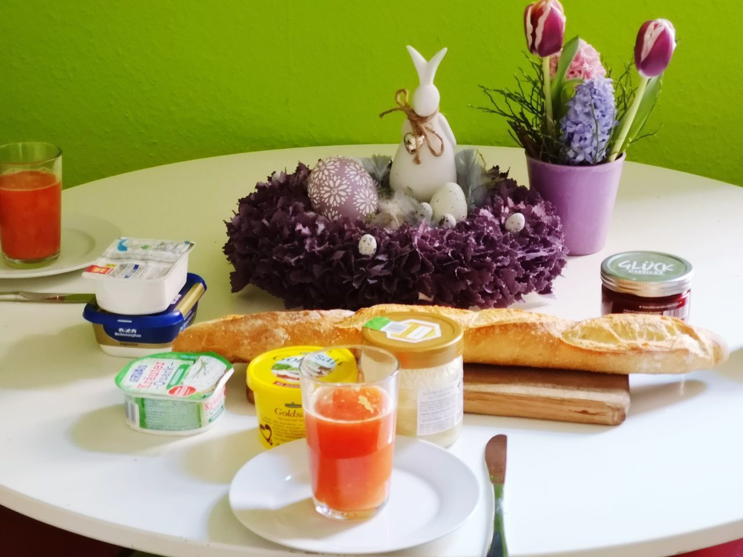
| the baguette at column 482, row 337 observed depth | 1.26 m. |
| deeper object, the glass of tomato juice at column 350, row 430 vs the purple paper flower wreath | The purple paper flower wreath. |
| the butter tub at column 146, row 326 distance from viewpoint | 1.32 m. |
| the blue butter tub lid at column 154, row 318 distance from viewpoint | 1.32 m. |
| the white ceramic bunny figurine camera distance | 1.51 m. |
| the surface at column 289, row 215 depth estimate | 1.43 m. |
